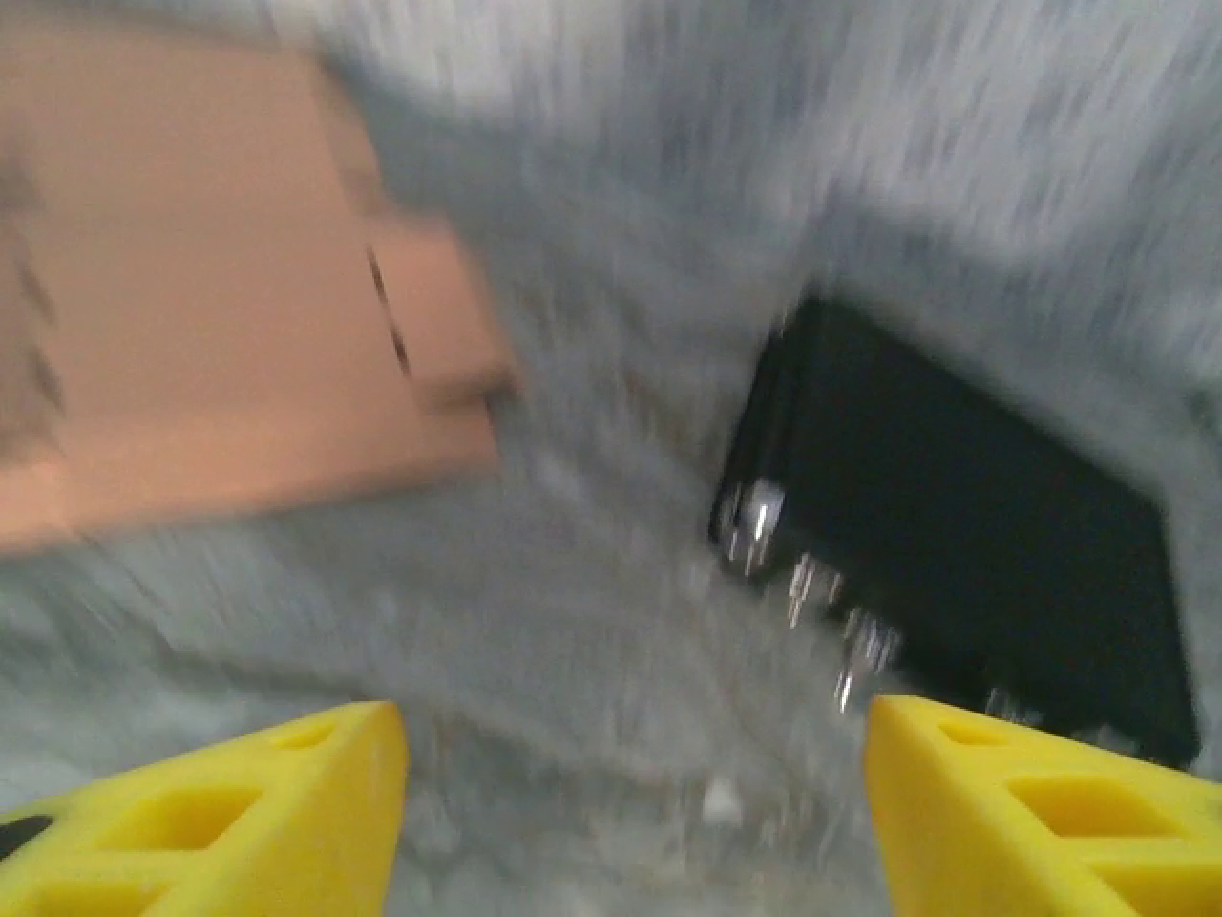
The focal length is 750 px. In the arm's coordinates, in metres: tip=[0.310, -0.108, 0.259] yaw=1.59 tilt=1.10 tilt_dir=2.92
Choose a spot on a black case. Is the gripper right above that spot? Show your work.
Black case: at (982, 553)
Where the gripper would land: (360, 892)
Offset right in the image: about 0.291 m
Offset up in the image: about 0.167 m
Image right, in the arm's axes = (cos(yaw), sin(yaw)) = (cos(1.59), sin(1.59)) = (-0.019, 1.000)
Image up, in the arm's axes = (-sin(yaw), cos(yaw)) = (-1.000, -0.019)
Move = offset right * image right + offset up * image up = 0.291 * (-0.019, 1.000) + 0.167 * (-1.000, -0.019) = (-0.173, 0.288) m
New position = tip + move = (0.310, -0.108) + (-0.173, 0.288) = (0.137, 0.180) m
Length of the move = sqrt((-0.173)^2 + 0.288^2) = 0.336 m
Lined up (within 0.02 m)? 0.336 >= 0.02, so no
